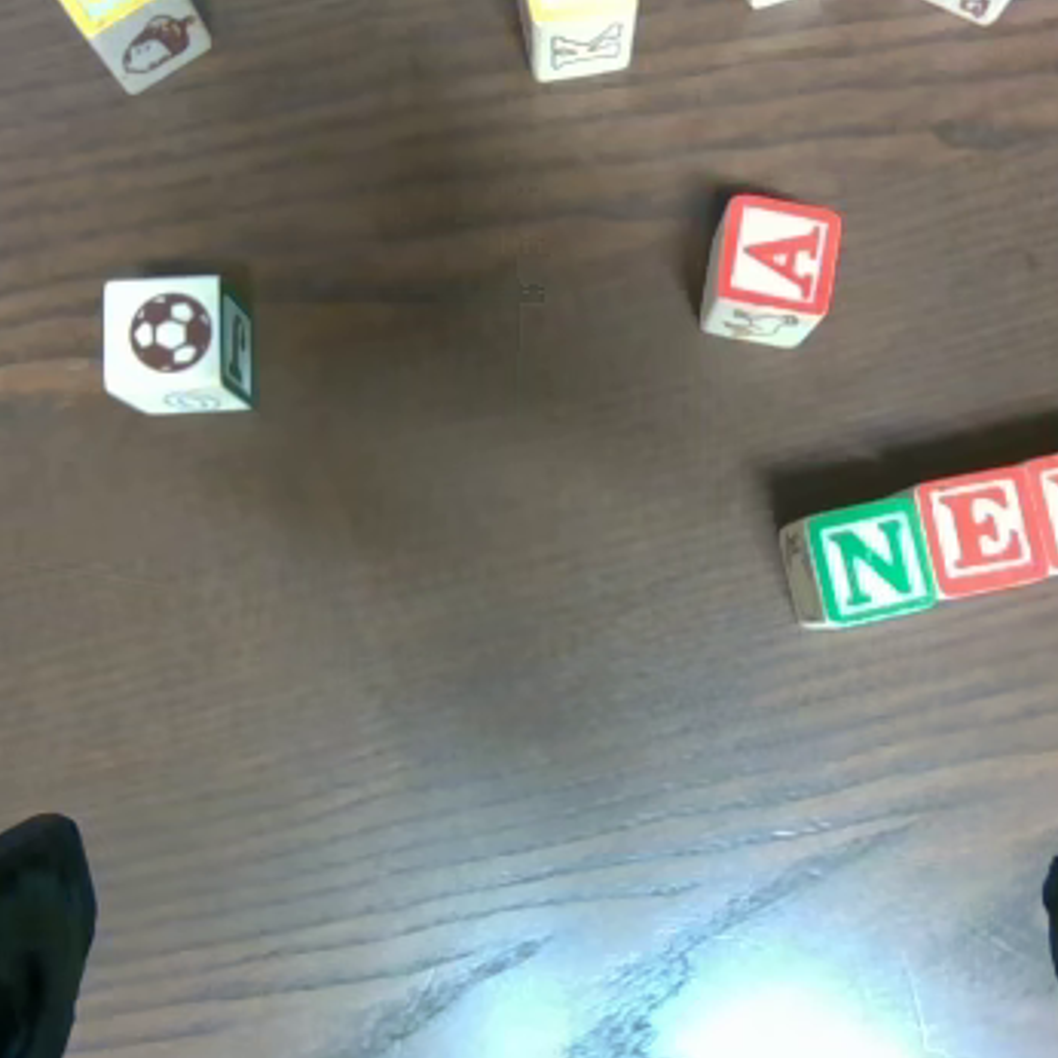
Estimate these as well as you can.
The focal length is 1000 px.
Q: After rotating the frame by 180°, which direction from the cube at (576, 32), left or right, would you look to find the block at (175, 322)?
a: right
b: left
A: a: right
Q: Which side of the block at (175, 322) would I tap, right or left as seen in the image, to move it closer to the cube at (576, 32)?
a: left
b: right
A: a: left
